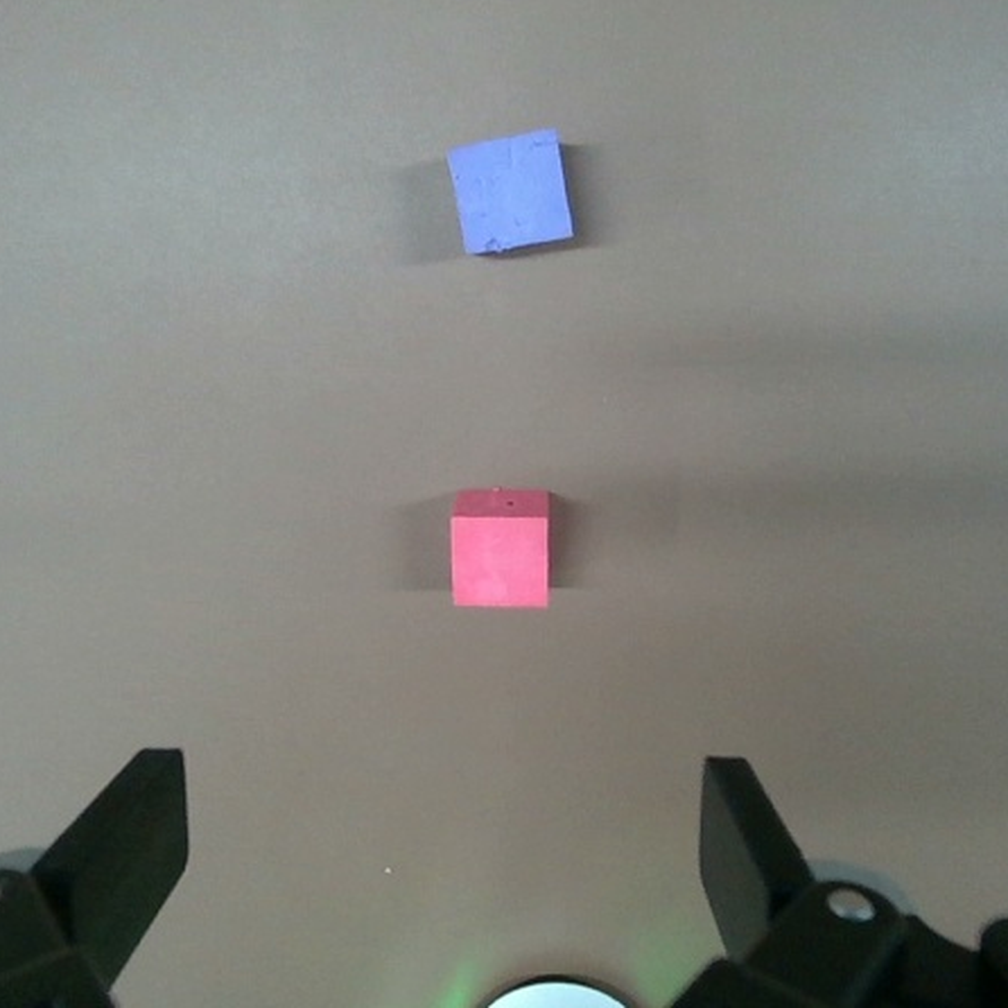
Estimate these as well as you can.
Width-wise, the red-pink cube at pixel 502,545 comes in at 6 centimetres.
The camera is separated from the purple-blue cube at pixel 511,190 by 49 centimetres.
